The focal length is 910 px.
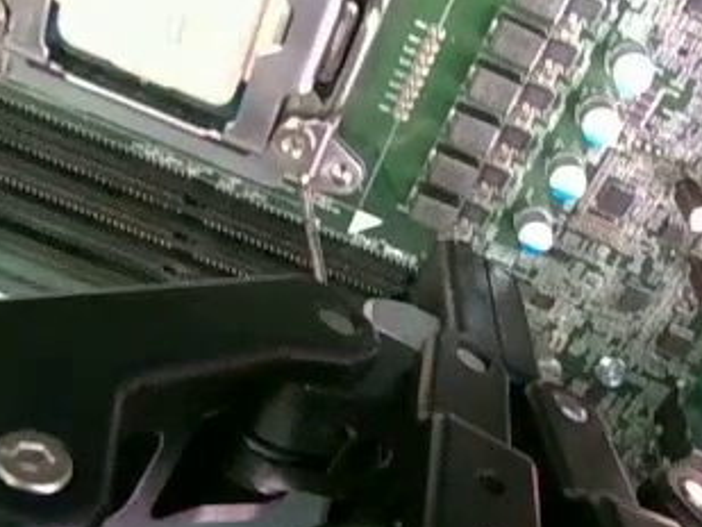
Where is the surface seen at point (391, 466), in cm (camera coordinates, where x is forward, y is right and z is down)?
(10.1, 0.5, 2.3)

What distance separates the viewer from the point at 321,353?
0.341 feet

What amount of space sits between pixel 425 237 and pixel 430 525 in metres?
0.139

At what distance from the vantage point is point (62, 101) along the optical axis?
0.678 ft

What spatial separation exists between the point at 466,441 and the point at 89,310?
0.134 ft

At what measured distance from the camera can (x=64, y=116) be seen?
210 millimetres

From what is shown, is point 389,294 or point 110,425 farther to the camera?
point 389,294

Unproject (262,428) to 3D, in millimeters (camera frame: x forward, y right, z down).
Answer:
(106, -10, 19)

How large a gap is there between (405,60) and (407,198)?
3.2 centimetres

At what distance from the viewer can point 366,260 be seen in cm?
21.9

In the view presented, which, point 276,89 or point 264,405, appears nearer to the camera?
point 264,405

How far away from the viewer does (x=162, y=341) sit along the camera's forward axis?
93mm

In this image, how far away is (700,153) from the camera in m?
0.195

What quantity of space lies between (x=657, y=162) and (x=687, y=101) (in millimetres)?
15

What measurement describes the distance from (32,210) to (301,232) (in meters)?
0.065

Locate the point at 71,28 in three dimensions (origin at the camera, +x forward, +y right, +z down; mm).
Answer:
(193, -57, -48)

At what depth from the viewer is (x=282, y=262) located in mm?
222

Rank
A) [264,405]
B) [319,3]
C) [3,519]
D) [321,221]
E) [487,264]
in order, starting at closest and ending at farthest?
[3,519] < [264,405] < [487,264] < [319,3] < [321,221]

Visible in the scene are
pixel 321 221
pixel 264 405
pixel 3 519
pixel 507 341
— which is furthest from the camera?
pixel 321 221

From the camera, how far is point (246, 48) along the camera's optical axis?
190 millimetres

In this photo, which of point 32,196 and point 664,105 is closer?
point 664,105

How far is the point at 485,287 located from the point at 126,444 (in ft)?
0.236

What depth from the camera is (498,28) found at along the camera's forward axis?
183mm
